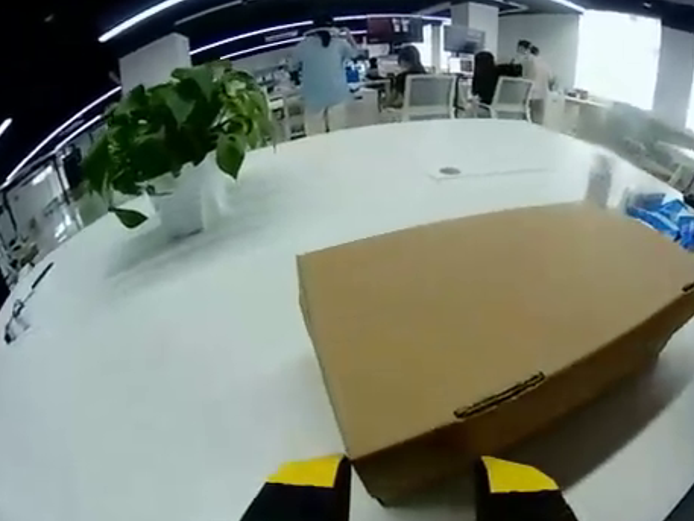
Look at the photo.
i need the depth for the plain brown cardboard shoe box seen at (498, 325)
a. 5.0 in
b. 8.5 in
a.
Given the surface at (340, 479) and the surface at (564, 64), return the one farther from the camera.
a. the surface at (564, 64)
b. the surface at (340, 479)
a.
How far from the camera would you say the surface at (629, 467) is?
a. 4.7 in
b. 6.7 in
a.
